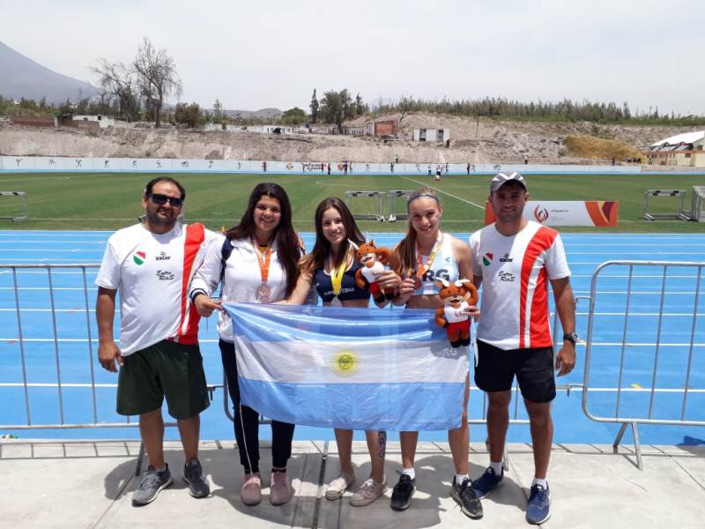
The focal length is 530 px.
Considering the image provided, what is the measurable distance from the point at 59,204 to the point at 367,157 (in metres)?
57.1

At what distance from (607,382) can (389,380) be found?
12.2 ft

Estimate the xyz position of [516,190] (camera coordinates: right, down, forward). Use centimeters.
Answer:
(100, -45, 322)

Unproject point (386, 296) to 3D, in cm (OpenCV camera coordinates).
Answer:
(21, 20, 323)

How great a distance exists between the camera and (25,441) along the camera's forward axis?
4164 millimetres

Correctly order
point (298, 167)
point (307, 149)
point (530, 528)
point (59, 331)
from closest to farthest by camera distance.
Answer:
point (530, 528) → point (59, 331) → point (298, 167) → point (307, 149)

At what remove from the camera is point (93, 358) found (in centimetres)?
662

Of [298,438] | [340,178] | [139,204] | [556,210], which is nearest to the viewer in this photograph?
[298,438]

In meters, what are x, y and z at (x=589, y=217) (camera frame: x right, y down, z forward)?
(7.79, -1.55, 17.42)

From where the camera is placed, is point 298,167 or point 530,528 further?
point 298,167

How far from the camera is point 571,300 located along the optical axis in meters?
3.30

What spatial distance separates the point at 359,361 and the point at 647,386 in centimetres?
407

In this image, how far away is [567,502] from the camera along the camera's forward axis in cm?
341

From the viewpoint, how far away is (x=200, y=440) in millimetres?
4508

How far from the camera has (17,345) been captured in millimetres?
7086

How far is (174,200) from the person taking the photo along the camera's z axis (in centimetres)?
344

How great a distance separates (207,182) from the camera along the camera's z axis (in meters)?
35.3

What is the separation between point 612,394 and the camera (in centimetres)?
561

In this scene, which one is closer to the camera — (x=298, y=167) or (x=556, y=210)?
(x=556, y=210)

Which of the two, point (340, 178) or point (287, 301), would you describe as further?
point (340, 178)

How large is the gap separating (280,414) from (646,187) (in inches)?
1502

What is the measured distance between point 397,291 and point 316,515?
1486mm

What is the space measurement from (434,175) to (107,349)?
1891 inches
